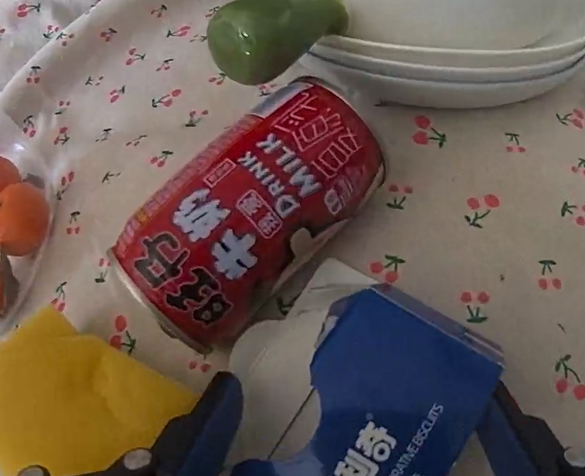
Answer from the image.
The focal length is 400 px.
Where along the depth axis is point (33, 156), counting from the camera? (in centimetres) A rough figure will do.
21 centimeters
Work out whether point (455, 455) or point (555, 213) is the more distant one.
point (555, 213)
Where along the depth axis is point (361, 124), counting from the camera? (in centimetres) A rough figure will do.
12 centimeters
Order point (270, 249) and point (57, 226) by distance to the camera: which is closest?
point (270, 249)
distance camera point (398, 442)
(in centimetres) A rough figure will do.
9 centimeters
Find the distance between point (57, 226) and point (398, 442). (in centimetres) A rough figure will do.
19 centimeters
